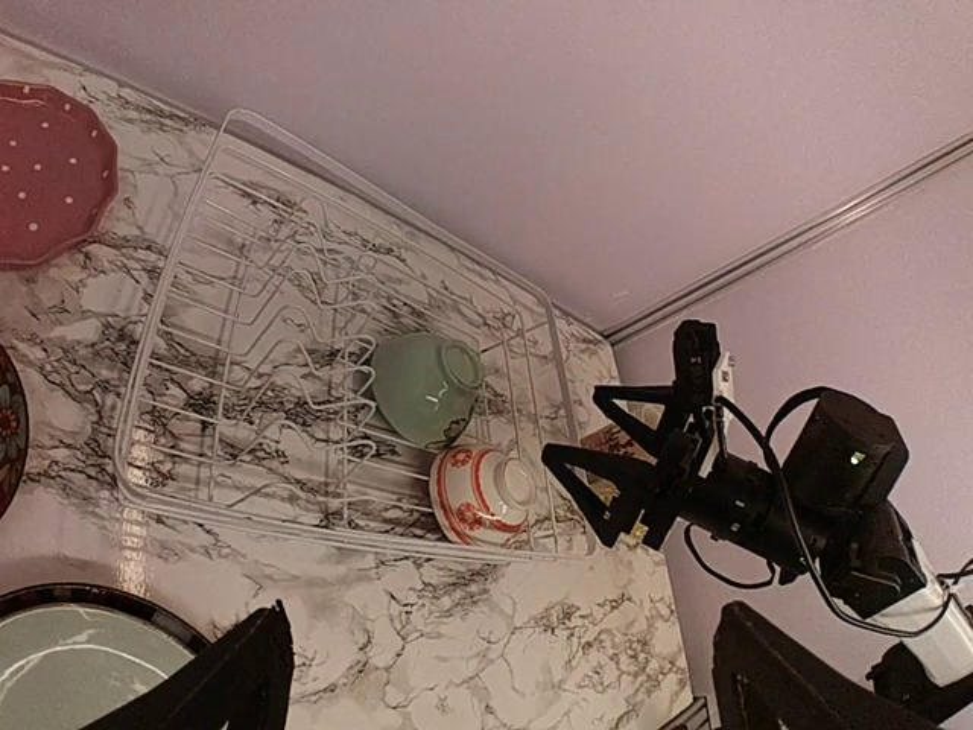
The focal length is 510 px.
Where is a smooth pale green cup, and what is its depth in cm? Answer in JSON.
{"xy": [427, 384], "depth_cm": 45.0}
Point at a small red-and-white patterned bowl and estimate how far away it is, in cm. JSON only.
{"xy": [484, 490], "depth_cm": 43.9}
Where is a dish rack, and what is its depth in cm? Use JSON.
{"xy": [254, 429], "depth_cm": 37.0}
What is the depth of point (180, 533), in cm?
29.1
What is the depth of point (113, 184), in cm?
31.6
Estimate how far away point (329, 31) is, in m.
0.412
